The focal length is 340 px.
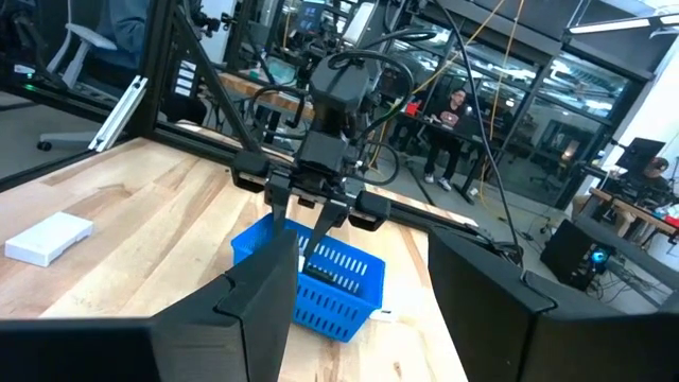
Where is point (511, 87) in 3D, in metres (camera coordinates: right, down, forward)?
(2.277, -1.313, 4.493)

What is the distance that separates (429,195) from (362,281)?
3389mm

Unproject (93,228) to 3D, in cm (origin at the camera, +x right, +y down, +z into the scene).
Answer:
(-26.1, 4.4, 36.6)

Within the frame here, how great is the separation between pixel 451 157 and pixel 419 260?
4065 millimetres

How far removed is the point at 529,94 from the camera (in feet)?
14.689

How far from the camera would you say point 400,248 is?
1.928 feet

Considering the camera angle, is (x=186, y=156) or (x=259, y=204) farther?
(x=186, y=156)

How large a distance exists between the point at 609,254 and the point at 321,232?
3.434m

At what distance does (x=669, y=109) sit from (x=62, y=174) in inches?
213.61

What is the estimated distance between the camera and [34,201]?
372mm

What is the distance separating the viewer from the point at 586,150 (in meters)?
4.575

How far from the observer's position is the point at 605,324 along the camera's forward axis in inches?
1.77

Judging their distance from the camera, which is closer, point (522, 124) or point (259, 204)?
point (259, 204)

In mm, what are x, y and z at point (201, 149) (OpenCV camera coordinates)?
(-254, -72, 639)

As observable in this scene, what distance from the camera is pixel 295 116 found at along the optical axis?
1575 millimetres

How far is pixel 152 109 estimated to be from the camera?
1.986ft

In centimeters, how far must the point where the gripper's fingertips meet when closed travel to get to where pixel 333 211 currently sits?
27.8

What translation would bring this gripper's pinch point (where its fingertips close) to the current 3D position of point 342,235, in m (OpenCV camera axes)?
(-0.004, 0.057, 0.450)

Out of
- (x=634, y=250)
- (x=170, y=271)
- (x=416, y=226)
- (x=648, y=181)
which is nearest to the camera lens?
(x=170, y=271)

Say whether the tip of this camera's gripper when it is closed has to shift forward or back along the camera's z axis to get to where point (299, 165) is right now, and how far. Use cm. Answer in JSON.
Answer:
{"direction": "forward", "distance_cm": 26.8}

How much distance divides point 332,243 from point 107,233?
0.244 m

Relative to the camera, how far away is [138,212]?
16.50 inches

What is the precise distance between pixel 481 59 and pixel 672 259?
9.524 ft

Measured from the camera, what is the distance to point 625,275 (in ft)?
9.652

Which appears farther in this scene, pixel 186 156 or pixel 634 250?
pixel 634 250

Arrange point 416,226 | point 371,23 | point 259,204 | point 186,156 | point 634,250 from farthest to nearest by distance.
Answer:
point 634,250 > point 416,226 > point 186,156 > point 259,204 > point 371,23

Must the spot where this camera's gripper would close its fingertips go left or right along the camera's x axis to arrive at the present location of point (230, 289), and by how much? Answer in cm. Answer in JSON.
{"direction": "left", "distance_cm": 3.2}
